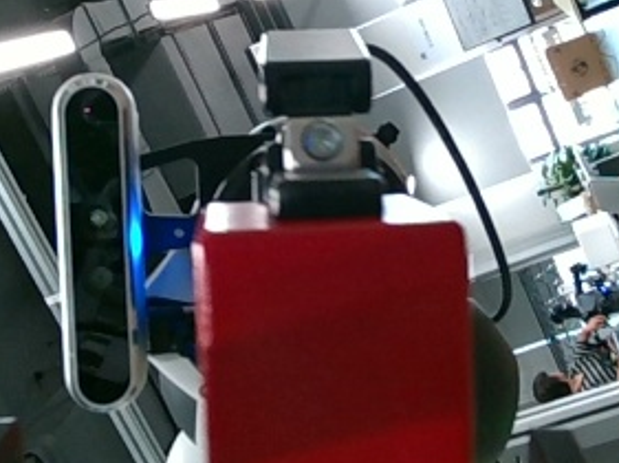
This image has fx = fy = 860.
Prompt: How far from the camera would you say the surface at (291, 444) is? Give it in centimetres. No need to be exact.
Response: Depth: 18 centimetres.

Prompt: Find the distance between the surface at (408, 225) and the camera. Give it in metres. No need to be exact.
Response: Approximately 0.17 metres.

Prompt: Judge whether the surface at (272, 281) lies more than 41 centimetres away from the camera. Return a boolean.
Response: false

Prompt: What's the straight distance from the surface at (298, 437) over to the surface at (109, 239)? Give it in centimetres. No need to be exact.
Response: Roughly 14 centimetres.

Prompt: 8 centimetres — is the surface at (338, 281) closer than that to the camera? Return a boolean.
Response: false

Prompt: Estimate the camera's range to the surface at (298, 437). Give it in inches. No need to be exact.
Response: 7 inches.

